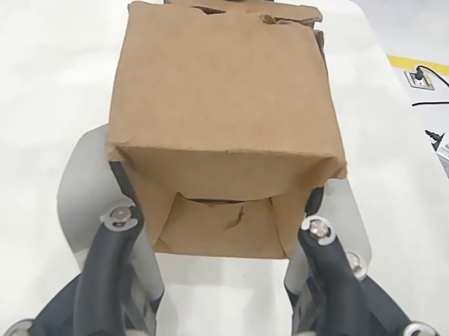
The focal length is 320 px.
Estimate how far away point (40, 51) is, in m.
0.337
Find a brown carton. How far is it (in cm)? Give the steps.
Position in the image: (222, 134)
Opposite edges: (109, 122), (341, 143)
Size in pixels = √((341 - 109)² + (143 - 122)²) = 233 px
Real size ≈ 7.0 cm
Depth = focal length · real size / size in pixels = 320 · 7.0 / 233 = 9.6 cm
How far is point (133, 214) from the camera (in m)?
0.085
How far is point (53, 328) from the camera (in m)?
0.075
